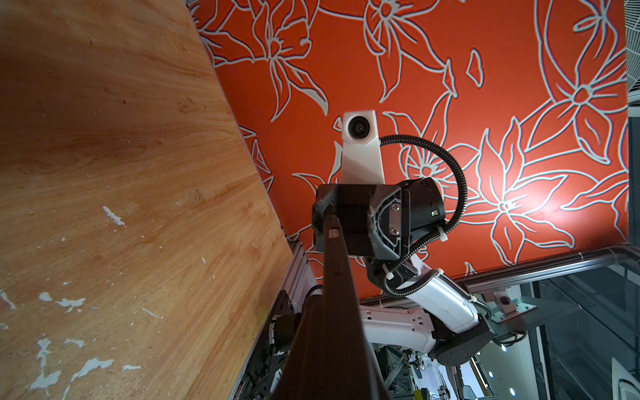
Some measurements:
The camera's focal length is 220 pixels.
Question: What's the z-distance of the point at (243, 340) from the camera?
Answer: About 402 mm

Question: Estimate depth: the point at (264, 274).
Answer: About 521 mm

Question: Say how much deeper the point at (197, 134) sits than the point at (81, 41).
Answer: About 157 mm

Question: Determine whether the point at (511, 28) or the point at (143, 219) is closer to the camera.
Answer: The point at (143, 219)

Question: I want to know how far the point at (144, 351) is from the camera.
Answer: About 257 mm

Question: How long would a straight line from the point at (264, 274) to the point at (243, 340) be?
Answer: About 138 mm

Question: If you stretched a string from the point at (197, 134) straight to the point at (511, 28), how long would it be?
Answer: About 748 mm

